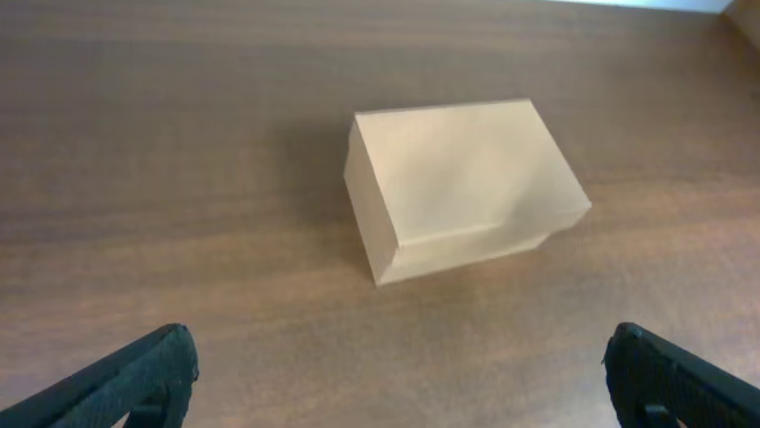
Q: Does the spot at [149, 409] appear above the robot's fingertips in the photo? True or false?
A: False.
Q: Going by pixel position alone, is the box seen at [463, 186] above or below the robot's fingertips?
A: Above.
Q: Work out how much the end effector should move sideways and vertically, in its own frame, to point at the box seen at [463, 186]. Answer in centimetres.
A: right 5.1; down 8.6
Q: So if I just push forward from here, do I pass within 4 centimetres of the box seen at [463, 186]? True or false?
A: False.
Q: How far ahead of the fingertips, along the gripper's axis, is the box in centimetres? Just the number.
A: 26.8
